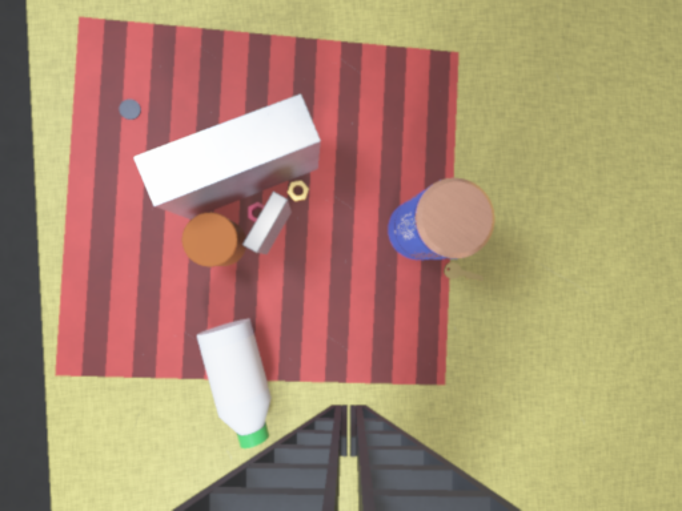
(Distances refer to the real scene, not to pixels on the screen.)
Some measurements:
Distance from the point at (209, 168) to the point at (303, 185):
11.7cm
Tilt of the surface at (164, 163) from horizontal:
0°
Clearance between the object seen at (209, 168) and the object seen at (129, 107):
7.8cm
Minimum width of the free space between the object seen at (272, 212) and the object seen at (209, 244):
1.0cm
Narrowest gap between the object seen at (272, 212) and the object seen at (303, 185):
1.1cm
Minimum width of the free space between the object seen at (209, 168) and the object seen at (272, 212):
2.2cm
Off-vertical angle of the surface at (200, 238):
90°
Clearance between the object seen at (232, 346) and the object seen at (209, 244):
5.9cm
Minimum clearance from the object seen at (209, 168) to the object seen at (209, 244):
1.1cm
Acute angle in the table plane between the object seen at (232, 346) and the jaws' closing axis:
75°
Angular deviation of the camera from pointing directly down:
5°
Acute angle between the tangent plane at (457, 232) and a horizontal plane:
0°
